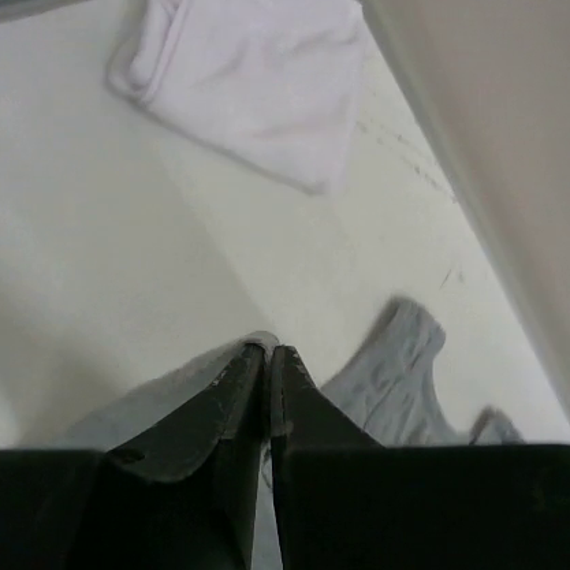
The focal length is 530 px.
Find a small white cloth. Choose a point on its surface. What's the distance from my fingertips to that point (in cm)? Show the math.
Where the fingertips would meet: pixel (266, 358), depth ~ 14.9 cm
Small white cloth: pixel (254, 59), depth ~ 35.1 cm
Ahead = object depth - fingertip depth = 35.1 - 14.9 = 20.2 cm
Right of the fingertips ~ -1.4 cm
Down from the fingertips ~ -17.5 cm
Straight-line distance = sqrt(ahead**2 + right**2 + down**2) = sqrt(20.2**2 + (-1.4)**2 + (-17.5)**2) = 26.8 cm
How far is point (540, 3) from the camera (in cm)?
38.3
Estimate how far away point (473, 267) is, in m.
0.483
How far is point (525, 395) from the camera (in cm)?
50.3
